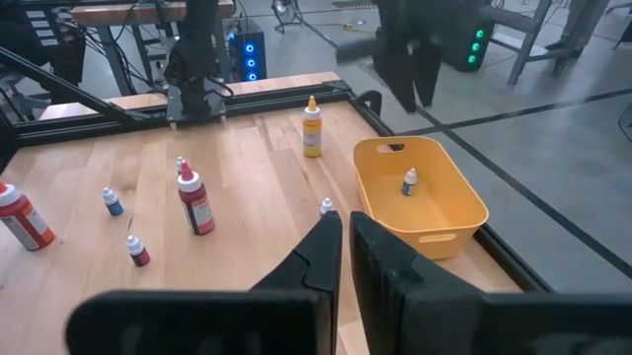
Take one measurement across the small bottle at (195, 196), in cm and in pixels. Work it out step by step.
Physical size: about 3.4 cm
Opposite edges: (181, 201), (206, 193)
Apparent size = sqrt((206 - 181)^2 + (201 - 193)^2) = 26 px
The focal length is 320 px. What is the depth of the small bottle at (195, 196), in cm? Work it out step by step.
Distance from the camera = focal length * physical size / apparent size = 320 * 3.4 / 26 = 41.8 cm
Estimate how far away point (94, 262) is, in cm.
43.1
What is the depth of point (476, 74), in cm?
325.9
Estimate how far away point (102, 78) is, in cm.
258.5
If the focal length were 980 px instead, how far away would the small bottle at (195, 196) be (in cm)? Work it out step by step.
Distance from the camera = focal length * physical size / apparent size = 980 * 3.4 / 26 = 128.2 cm
